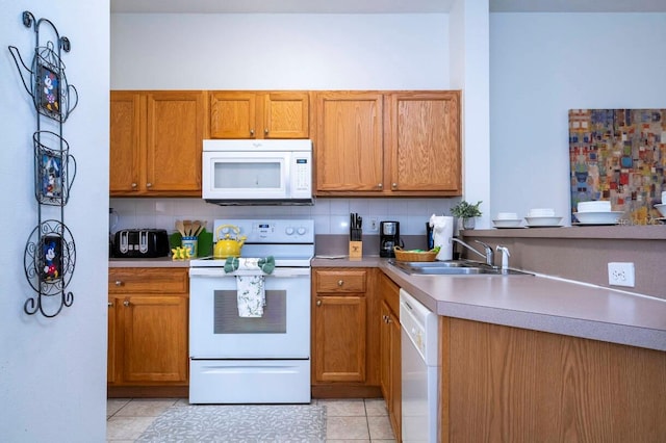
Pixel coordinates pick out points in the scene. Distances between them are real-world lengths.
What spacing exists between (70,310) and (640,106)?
383 centimetres

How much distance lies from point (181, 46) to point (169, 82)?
11.9 inches

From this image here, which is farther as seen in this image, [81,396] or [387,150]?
[387,150]

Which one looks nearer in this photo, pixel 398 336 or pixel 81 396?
pixel 81 396

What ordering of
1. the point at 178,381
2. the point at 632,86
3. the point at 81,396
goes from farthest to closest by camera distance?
the point at 632,86 → the point at 178,381 → the point at 81,396

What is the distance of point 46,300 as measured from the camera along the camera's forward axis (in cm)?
112

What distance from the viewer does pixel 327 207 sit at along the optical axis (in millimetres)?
2980

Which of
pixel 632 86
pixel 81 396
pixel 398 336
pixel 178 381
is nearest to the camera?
pixel 81 396

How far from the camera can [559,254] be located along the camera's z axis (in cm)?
154

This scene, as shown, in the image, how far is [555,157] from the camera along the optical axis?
2.94 meters

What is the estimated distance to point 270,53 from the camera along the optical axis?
2998 millimetres

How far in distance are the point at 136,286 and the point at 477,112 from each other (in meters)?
2.49

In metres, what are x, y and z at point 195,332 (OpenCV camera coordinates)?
(-0.84, 0.67, 2.33)

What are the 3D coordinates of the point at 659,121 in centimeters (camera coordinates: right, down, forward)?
(246, -76, 289)

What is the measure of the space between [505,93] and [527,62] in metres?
0.29

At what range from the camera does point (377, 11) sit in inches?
117

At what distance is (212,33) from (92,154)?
209cm

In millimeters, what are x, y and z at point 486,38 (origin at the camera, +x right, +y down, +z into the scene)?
(1053, -1253, 2631)

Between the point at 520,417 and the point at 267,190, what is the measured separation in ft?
6.49

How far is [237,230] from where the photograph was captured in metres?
2.78

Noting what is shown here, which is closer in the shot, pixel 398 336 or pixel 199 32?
pixel 398 336

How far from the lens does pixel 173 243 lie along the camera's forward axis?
9.57ft

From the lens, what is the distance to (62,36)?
47.0 inches
